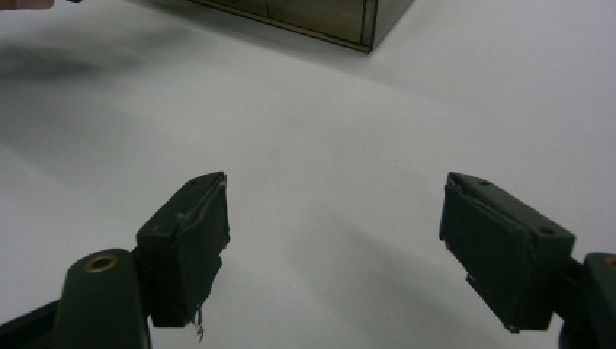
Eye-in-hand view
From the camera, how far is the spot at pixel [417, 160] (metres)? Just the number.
0.156
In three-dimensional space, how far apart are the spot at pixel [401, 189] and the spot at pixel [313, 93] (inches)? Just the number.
3.1
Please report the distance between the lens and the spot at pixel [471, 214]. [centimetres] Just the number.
8.3
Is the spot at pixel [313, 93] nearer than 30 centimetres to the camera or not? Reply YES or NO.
YES
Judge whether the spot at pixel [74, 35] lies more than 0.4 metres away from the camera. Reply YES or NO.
NO
